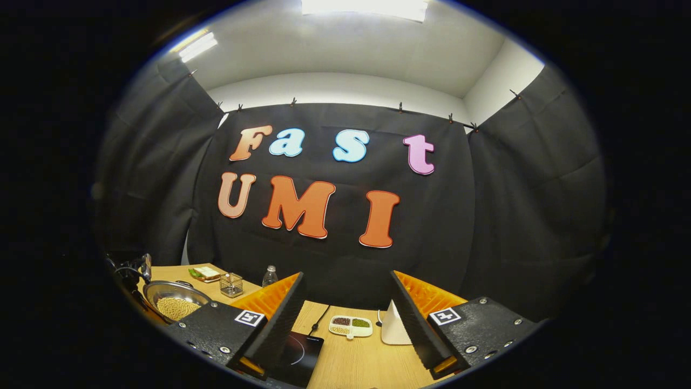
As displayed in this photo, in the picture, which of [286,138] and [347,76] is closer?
[286,138]

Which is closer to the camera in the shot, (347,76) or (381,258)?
(381,258)

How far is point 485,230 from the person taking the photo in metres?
0.636

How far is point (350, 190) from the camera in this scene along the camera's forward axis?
2.492 feet

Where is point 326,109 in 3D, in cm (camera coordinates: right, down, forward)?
(-8.6, -62.9, 82.2)

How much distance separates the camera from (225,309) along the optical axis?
0.061m

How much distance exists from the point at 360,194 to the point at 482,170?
0.661 meters

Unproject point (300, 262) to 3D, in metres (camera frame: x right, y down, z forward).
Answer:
(-0.189, 0.262, 0.763)

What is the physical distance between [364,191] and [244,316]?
2.375 ft

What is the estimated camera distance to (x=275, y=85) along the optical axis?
1279mm

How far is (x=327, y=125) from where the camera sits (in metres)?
0.811

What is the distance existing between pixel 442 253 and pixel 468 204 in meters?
0.297

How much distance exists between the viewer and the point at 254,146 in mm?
852

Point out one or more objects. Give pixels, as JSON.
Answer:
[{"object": "cooktop", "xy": [299, 351]}, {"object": "pot", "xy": [175, 302]}]

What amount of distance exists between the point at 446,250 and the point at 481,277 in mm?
256

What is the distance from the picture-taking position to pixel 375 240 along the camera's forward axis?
28.67 inches

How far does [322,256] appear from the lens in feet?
2.464
